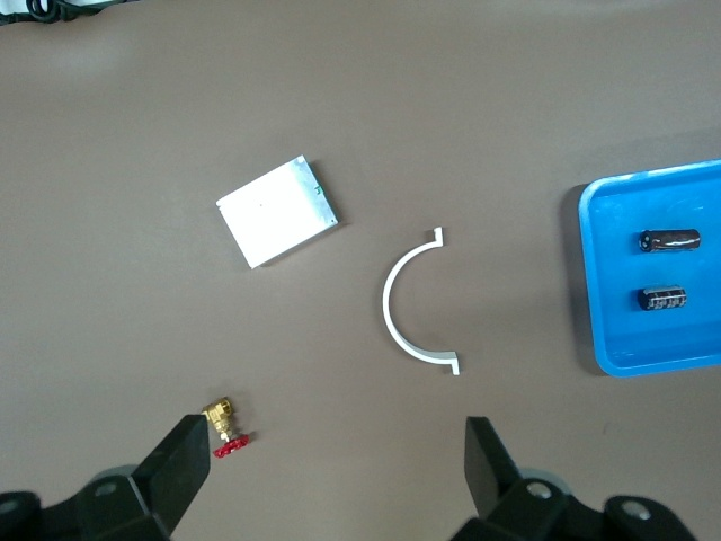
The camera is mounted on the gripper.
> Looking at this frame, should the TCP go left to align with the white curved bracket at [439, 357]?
no
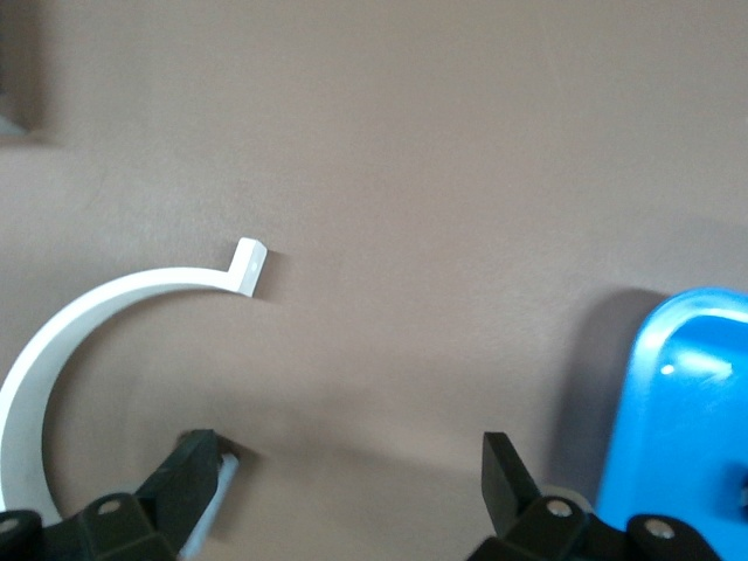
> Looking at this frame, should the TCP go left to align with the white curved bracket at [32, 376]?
yes
